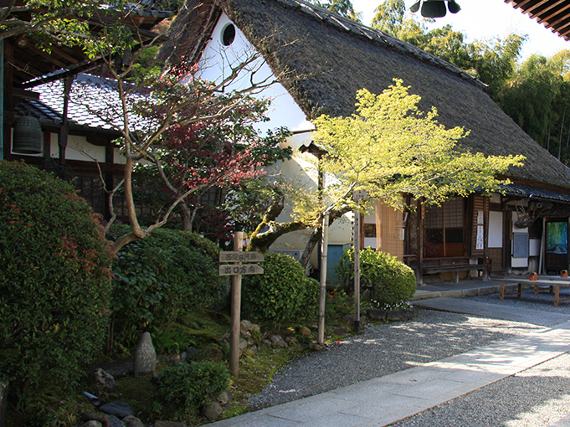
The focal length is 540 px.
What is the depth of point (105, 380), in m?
4.523
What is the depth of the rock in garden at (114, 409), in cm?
414.1
